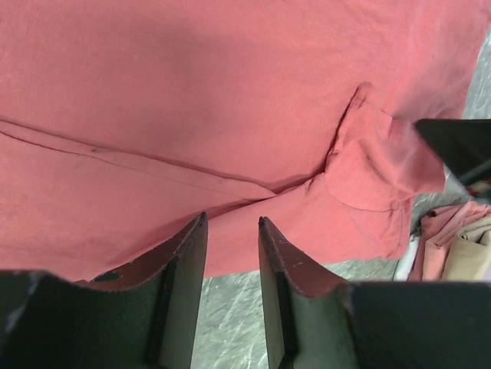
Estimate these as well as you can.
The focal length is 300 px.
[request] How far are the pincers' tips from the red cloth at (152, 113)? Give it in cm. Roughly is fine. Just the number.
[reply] 10
